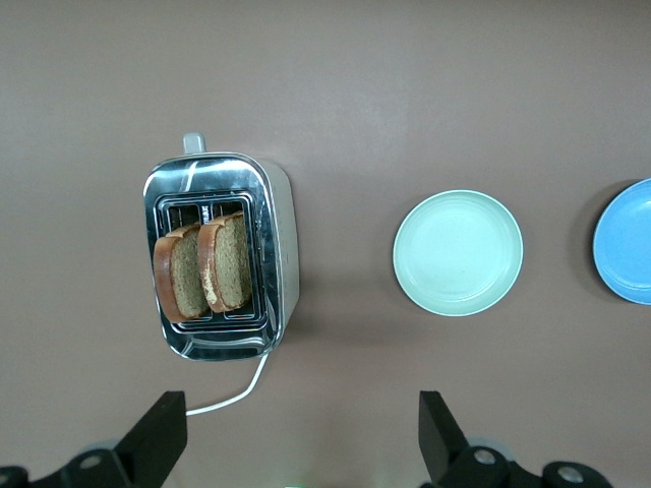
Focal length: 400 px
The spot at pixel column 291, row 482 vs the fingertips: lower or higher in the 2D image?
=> Lower.
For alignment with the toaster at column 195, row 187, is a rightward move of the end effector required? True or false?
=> False.
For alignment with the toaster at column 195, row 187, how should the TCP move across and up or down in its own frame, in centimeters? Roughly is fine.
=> Left 14 centimeters, up 11 centimeters.
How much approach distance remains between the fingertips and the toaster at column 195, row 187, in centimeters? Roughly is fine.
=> Approximately 29 centimeters.
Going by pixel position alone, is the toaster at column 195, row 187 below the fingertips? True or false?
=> False.
